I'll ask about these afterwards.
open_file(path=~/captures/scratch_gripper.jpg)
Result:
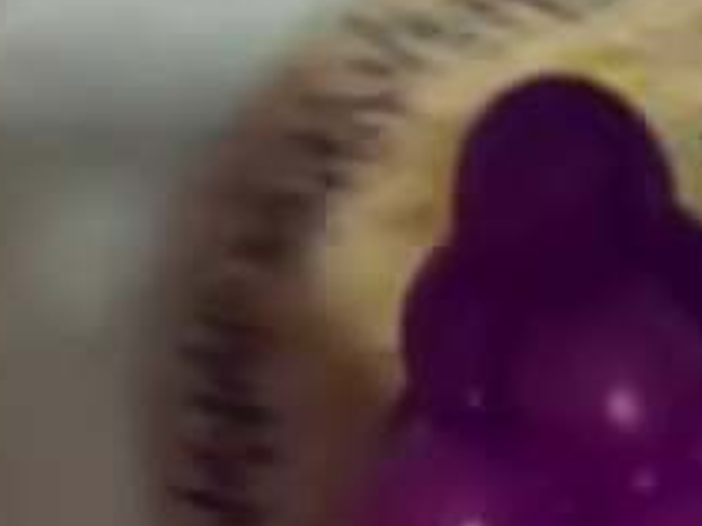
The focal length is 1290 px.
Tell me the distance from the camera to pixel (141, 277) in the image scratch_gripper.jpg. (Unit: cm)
Roughly 36.8 cm.
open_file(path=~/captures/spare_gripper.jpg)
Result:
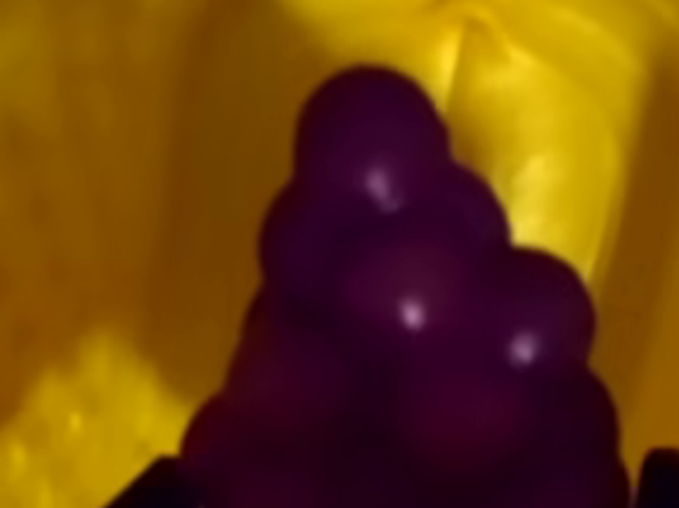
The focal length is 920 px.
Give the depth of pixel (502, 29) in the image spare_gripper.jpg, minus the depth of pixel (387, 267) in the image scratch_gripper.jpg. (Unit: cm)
-14.9 cm.
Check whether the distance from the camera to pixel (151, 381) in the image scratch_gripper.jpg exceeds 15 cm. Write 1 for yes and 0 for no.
1
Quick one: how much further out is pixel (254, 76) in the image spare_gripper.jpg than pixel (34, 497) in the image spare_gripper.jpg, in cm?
Roughly 3.1 cm.
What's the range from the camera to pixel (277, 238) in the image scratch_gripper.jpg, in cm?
Roughly 36.3 cm.
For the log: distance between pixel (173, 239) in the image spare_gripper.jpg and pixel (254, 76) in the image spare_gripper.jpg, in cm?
Roughly 4.4 cm.
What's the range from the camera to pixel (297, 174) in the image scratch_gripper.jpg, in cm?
Roughly 36.4 cm.
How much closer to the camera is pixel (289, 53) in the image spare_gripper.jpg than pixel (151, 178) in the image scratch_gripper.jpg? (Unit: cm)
15.7 cm.
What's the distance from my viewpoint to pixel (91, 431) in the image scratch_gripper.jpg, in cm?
Roughly 36.7 cm.
